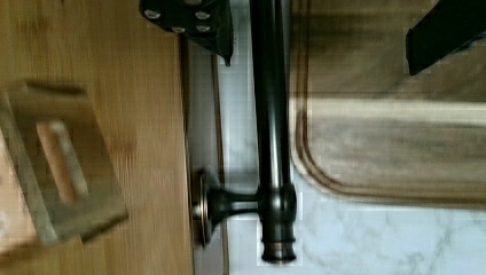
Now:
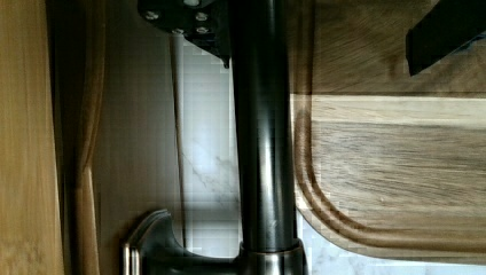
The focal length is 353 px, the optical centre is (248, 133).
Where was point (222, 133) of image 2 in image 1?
[249, 125]
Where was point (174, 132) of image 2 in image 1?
[218, 125]
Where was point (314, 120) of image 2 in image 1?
[309, 115]
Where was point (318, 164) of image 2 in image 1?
[311, 144]
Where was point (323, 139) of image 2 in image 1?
[315, 127]
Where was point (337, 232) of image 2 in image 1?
[325, 186]
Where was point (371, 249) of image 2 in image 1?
[347, 197]
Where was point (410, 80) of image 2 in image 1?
[370, 89]
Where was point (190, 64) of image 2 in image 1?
[227, 80]
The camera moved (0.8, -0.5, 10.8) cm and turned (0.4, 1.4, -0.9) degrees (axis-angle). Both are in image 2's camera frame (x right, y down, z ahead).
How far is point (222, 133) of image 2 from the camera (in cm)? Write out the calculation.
Same point in image 1: (249, 125)
Lens distortion: small
Corrected for the turn = (249, 125) rotated by (-0.4, -1.4, 0.9) degrees = (240, 127)
Disparity in x = 240 - 222 = 18 px
Pixels from centre = 240 - 248 = -8 px
Depth = (focal length * move right - pixels from centre * move ahead) / disparity = (353 * 0.8 - (-8) * 10.8) / 18 = (282.4 - (-86.4)) / 18 = 368.8 / 18 = 20.5 cm
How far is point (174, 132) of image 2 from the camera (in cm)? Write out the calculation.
Same point in image 1: (218, 125)
Lens distortion: small
Corrected for the turn = (218, 125) rotated by (-0.4, -1.4, 0.9) degrees = (209, 127)
Disparity in x = 209 - 174 = 35 px
Pixels from centre = 209 - 248 = -39 px
Depth = (focal length * move right - pixels from centre * move ahead) / disparity = (353 * 0.8 - (-39) * 10.8) / 35 = (282.4 - (-421.2)) / 35 = 703.6 / 35 = 20.1 cm
